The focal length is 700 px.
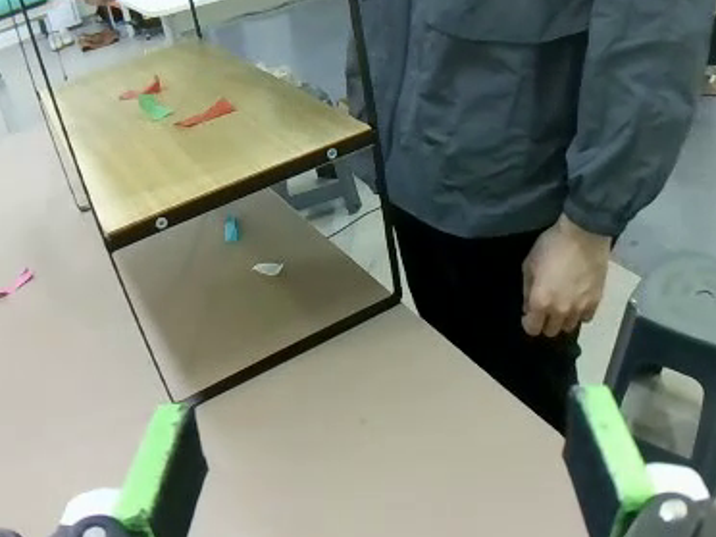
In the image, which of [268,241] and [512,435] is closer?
[512,435]

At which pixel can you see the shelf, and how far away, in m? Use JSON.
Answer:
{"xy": [222, 127], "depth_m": 0.529}

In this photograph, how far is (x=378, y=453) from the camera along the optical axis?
0.457 meters

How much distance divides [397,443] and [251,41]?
3590mm

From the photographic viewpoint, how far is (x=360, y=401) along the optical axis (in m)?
0.499

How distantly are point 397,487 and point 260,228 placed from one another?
14.21 inches

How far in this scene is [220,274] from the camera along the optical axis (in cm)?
65.6

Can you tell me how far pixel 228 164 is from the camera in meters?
0.476

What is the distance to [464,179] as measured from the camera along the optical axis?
2.233 feet

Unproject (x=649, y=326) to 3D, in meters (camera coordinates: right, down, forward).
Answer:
(0.501, 0.106, 1.120)

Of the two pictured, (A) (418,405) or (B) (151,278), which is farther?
(B) (151,278)

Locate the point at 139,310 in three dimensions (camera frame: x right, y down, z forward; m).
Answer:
(-0.204, 0.042, 0.626)

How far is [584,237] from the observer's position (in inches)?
23.05

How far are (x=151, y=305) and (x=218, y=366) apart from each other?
124 mm

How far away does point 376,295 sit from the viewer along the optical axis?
1.958ft

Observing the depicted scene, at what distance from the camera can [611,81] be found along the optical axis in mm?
512

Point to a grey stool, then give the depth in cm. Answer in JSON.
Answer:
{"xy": [691, 312], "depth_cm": 110.2}

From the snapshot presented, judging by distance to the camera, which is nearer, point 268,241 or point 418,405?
point 418,405

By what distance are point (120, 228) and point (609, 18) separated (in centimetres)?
39.5
